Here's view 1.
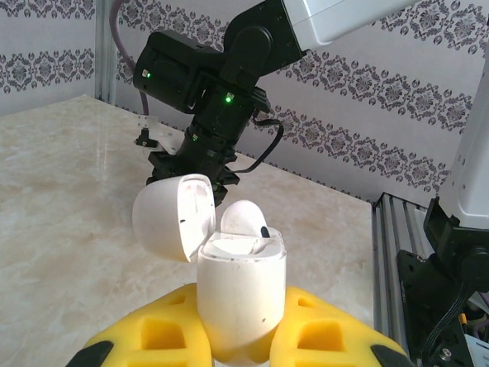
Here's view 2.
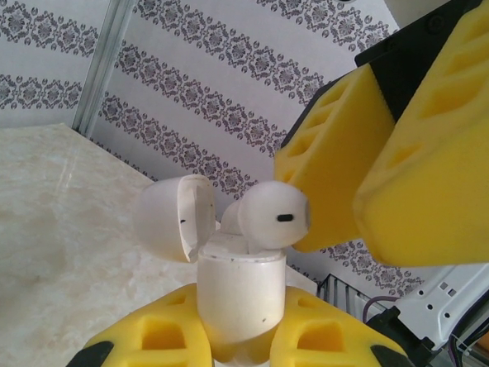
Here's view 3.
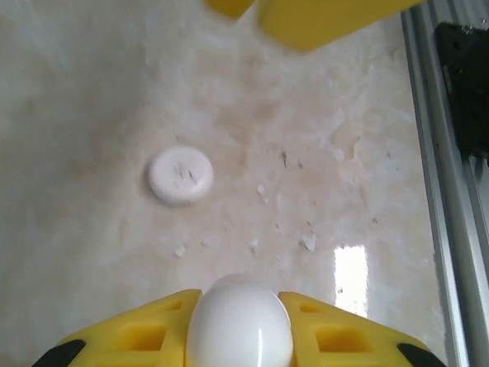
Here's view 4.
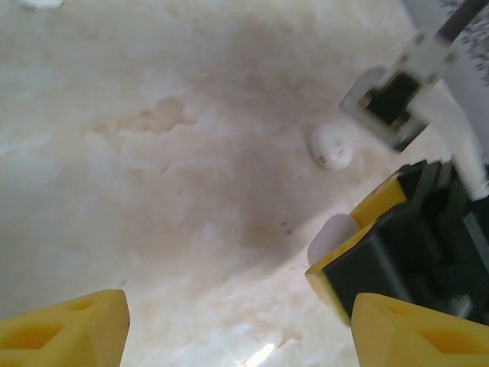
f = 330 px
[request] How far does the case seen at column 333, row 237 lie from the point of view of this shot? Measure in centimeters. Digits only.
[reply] 22.9
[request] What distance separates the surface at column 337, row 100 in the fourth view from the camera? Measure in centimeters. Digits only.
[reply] 39.1
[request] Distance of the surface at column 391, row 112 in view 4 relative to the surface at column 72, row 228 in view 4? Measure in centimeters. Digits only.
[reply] 18.3
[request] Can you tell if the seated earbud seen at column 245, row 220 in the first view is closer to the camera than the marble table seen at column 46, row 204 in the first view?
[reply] yes
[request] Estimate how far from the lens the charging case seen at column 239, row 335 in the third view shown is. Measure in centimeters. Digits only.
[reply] 5.6
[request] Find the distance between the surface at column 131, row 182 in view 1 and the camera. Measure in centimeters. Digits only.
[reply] 52.1
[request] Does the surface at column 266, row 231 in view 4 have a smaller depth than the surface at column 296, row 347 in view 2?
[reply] no
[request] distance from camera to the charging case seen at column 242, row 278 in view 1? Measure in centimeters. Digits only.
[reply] 6.6
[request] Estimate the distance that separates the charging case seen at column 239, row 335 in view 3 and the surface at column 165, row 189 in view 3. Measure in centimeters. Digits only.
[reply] 19.3
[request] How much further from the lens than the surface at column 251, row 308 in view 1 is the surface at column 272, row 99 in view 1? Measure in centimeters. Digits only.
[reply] 65.4
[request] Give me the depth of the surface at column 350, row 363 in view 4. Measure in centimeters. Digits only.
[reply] 26.7
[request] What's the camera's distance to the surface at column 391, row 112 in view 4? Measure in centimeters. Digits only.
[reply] 15.4
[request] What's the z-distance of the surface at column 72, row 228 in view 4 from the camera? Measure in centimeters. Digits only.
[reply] 18.7
